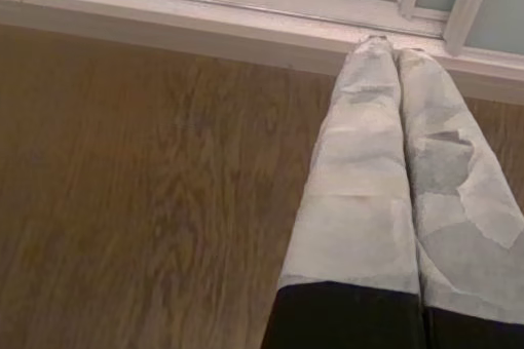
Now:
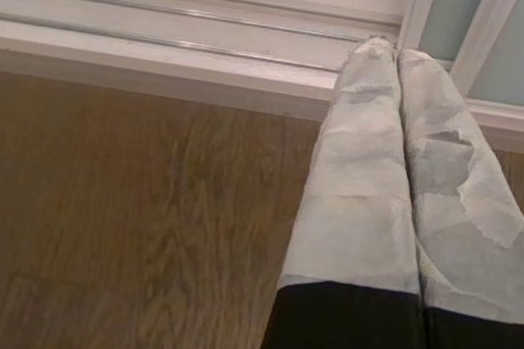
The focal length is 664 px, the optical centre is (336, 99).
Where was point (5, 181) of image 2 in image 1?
[19, 129]
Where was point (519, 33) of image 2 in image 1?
out of view
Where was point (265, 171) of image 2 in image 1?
[269, 120]
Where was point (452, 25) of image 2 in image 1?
out of view
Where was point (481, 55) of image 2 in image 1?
out of view
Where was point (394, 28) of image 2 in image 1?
out of view
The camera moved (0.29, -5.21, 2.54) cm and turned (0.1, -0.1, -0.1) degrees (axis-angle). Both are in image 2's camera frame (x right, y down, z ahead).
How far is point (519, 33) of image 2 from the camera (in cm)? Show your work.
Match in image 1: out of view, so can't triangulate
Depth by eye ~ 54.1 cm
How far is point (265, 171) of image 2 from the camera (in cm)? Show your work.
Match in image 1: (269, 120)
Lens distortion: small
With the camera's turn undone = (269, 120) rotated by (-0.1, 0.1, 0.1) degrees = (270, 121)
Parallax in y = 121 - 171 = -50 px
Pixels from centre = 121 - 99 = 22 px
Depth = (focal length * move down - pixels from centre * move ahead) / parallax = (664 * (-5.21) - 22 * 2.54) / (-50) = (-3459.44 - 55.88) / (-50) = -3515.32 / (-50) = 70.3 cm
